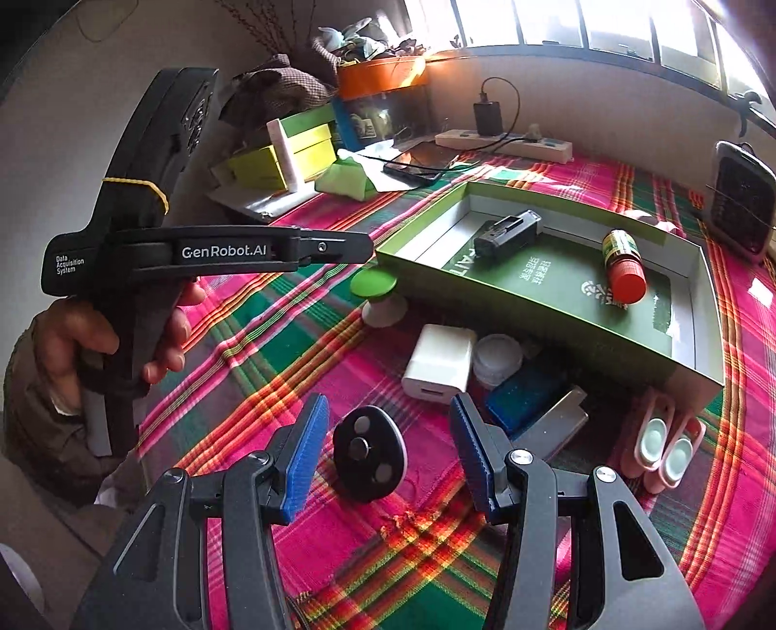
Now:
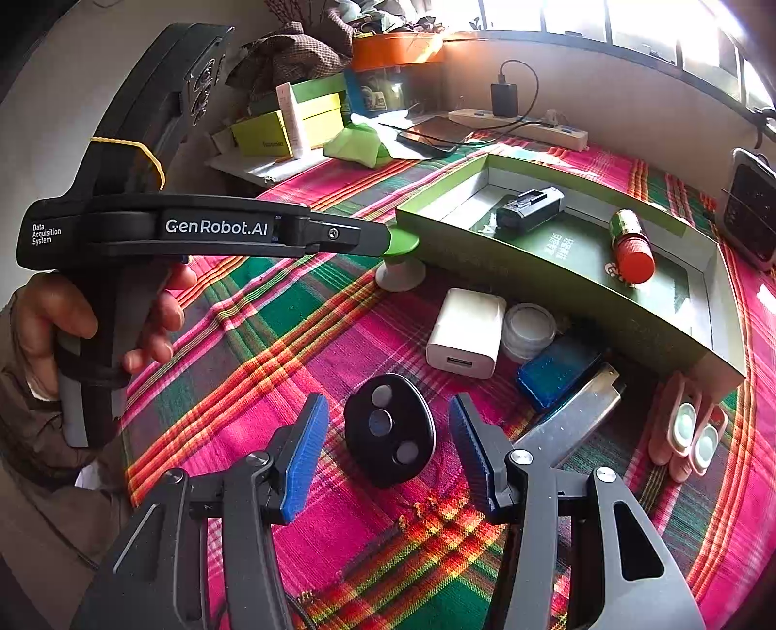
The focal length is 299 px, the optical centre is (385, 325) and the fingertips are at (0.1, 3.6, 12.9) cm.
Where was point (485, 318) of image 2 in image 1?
[456, 350]
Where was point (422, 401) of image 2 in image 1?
[394, 430]
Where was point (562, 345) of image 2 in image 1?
[530, 371]
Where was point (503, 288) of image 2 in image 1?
[476, 319]
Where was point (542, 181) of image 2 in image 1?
[521, 204]
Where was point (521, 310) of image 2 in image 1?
[489, 341]
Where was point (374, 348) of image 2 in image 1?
[359, 381]
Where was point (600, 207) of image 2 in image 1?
[580, 225]
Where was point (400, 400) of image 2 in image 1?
[377, 429]
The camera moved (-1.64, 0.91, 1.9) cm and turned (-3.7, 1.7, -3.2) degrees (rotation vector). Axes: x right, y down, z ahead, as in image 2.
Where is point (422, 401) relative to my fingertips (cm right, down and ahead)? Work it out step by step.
Match in image 1: (394, 430)
Lens distortion: small
Without the rotation = (394, 430) rotated by (3.7, -1.7, 3.2) degrees = (380, 409)
Disparity in x = 380 - 422 = -42 px
Pixels from centre = 380 - 385 = -5 px
Depth = (focal length * move right - pixels from centre * move ahead) / disparity = (299 * (-1.64) - (-5) * 1.9) / (-42) = (-490.36 - (-9.5)) / (-42) = -480.86 / (-42) = 11.4 cm
Right of the camera = (x - centre x) * depth / focal length = (422 - 385) * 11.4 / 299 = 1.4 cm
Down from the camera = (y - centre y) * depth / focal length = (401 - 325) * 11.4 / 299 = 2.9 cm
From the fingertips = (right, down, depth) - fingertips = (1.4, 2.9, 11.4) - (0.1, 3.6, 12.9) = (1.3, -0.7, -1.5) cm
Between the fingers? maybe
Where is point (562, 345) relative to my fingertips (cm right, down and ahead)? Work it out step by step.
Match in image 1: (530, 371)
Lens distortion: too large to triangulate
Depth: about 12.7 cm
Right of the camera: about 8.6 cm
Down from the camera: about 1.0 cm
From the fingertips = (right, down, depth) - fingertips = (8.6, 1.0, 12.7) - (0.1, 3.6, 12.9) = (8.5, -2.6, -0.2) cm
Between the fingers? no
